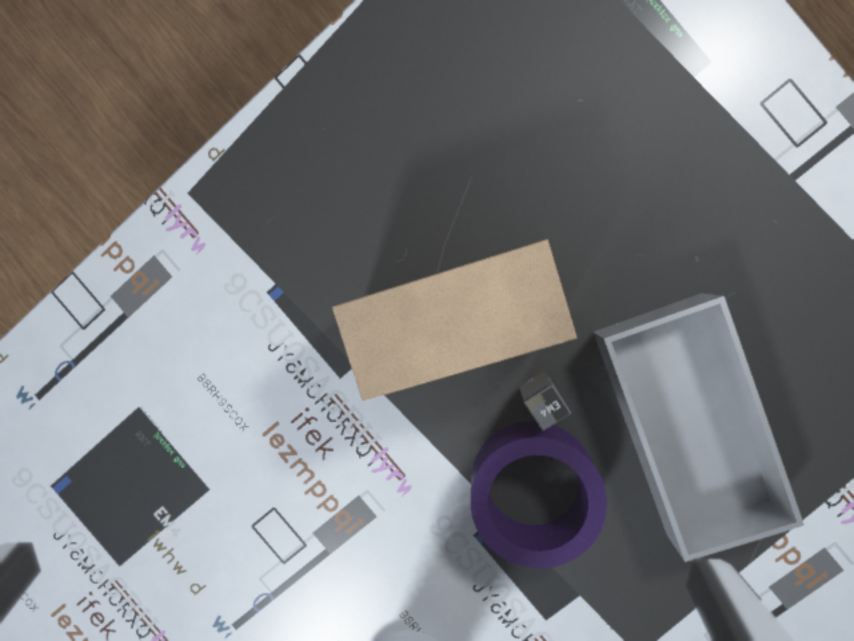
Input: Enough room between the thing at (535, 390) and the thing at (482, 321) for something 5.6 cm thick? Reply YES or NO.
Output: NO
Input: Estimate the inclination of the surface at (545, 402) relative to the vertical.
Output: 90°
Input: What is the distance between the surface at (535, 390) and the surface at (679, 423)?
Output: 13.1 cm
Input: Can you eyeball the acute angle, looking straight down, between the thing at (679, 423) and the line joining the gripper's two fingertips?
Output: 68°
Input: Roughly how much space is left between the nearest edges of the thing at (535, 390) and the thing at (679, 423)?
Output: 4.2 cm
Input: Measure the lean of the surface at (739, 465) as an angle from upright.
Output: 90°
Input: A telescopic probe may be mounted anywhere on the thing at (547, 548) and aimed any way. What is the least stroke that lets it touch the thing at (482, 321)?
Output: 7.2 cm
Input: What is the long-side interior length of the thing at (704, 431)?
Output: 17.3 cm
